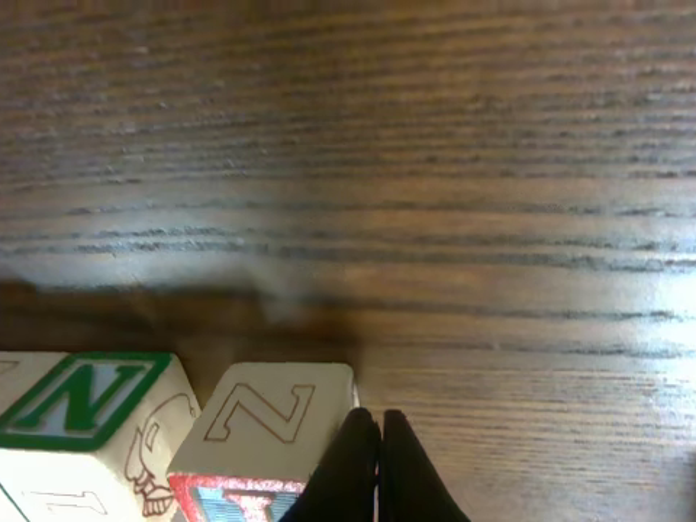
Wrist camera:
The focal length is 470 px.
Q1. Okay, how far behind the spot at 688,293 does the spot at 176,386 sit (centimetres)?
A1. 2.9cm

